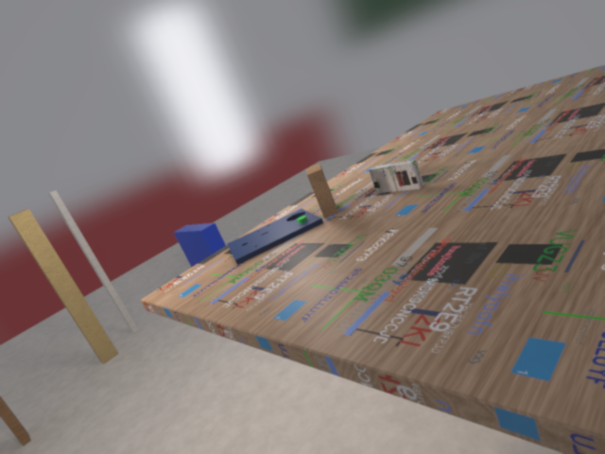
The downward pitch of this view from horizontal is 16 deg.
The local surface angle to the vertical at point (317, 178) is 1 deg.
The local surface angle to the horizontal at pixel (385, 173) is 90 deg.
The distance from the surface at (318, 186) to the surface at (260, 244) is 0.177 m.
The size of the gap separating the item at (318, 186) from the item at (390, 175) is 0.097 m.
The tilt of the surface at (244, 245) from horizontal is 0 deg.
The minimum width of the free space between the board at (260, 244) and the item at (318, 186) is 0.012 m.
